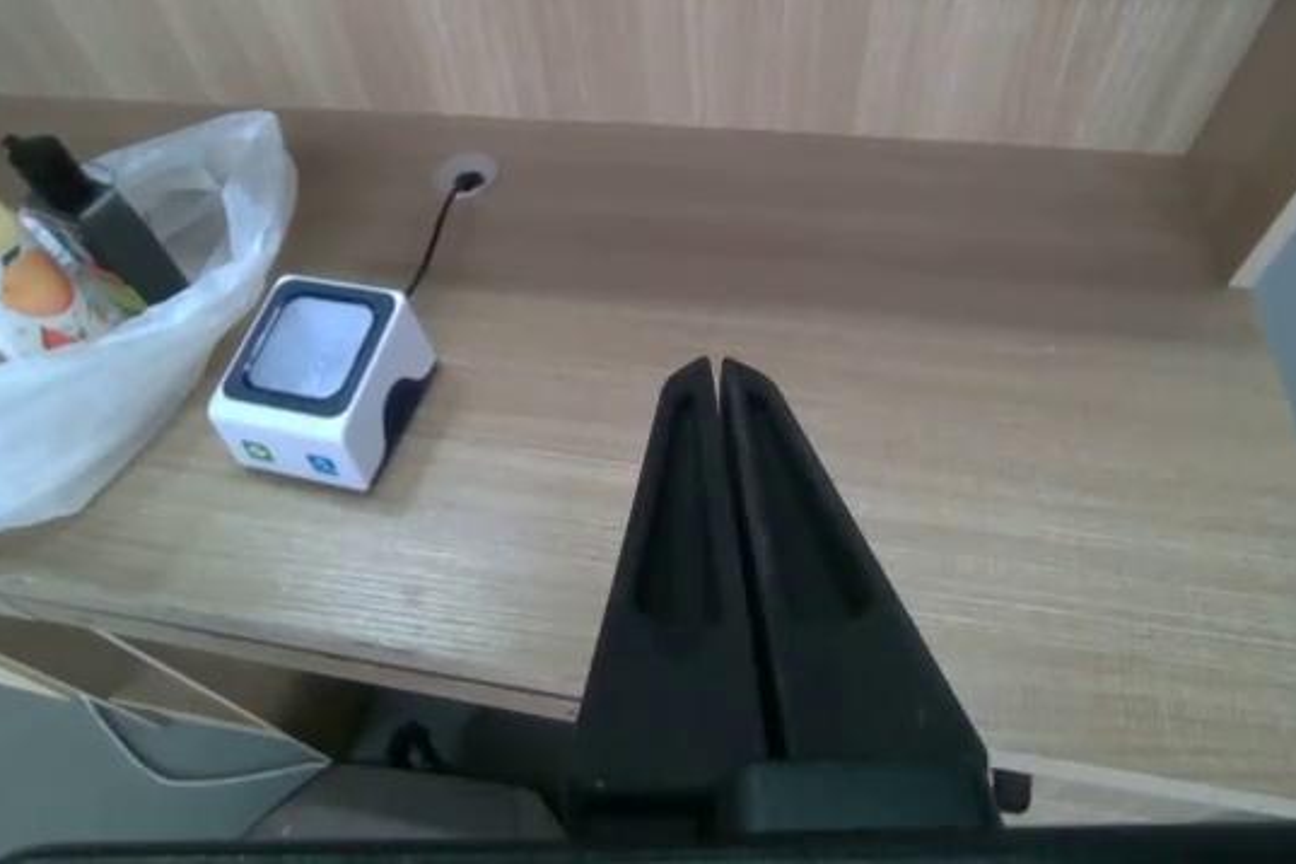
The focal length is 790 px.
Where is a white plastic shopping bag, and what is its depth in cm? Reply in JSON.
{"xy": [3, 445], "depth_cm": 43.7}
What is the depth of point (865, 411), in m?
0.47
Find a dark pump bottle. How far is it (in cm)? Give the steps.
Location: (83, 211)
Opposite edges: (65, 242), (116, 191)
Apparent span = sqrt((116 - 65)**2 + (242 - 191)**2) = 72 px
Real span ~ 4.8 cm
Depth = focal length * real span / apparent span = 790 * 4.8 / 72 = 52.7 cm
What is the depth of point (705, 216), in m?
0.59
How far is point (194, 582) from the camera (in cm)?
43.8
